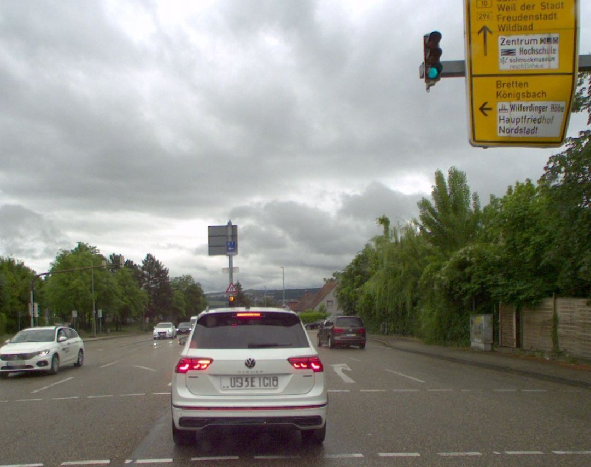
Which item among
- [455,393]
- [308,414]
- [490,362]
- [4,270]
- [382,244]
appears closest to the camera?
[308,414]

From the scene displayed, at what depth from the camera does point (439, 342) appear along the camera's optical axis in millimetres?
26043

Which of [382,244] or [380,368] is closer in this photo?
[380,368]

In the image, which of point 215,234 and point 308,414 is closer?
point 308,414

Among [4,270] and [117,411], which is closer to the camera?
[117,411]

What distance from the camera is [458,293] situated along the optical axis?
21.4m

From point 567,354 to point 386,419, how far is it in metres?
11.5

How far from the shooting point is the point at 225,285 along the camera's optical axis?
116 feet

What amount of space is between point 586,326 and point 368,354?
308 inches

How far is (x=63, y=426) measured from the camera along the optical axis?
23.2 feet

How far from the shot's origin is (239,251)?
3572 cm

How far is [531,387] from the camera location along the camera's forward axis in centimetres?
1176

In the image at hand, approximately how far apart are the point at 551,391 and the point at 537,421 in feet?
12.1

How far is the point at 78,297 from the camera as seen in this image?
5633cm

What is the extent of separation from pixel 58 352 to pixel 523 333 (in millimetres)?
15723

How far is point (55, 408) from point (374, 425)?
5.55 meters

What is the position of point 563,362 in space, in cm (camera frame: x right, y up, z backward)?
(787, -388, -1642)

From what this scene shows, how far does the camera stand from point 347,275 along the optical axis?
49507 millimetres

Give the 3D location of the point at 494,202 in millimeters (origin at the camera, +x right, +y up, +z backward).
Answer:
(8224, 1097, -23985)

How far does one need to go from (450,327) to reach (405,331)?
513 inches

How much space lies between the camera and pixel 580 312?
16.6 m

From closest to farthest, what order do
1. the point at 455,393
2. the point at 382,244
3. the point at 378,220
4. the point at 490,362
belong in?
the point at 455,393 → the point at 490,362 → the point at 382,244 → the point at 378,220

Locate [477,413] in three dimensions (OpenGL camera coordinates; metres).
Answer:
(2.84, -2.83, -8.45)
